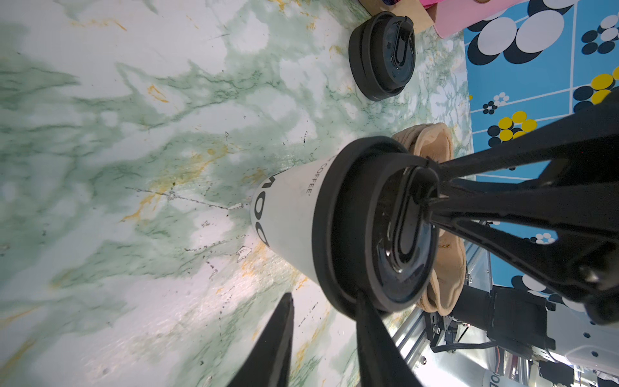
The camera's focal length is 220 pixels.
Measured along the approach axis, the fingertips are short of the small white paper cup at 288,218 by 0.031 m.
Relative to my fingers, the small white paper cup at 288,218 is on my left.
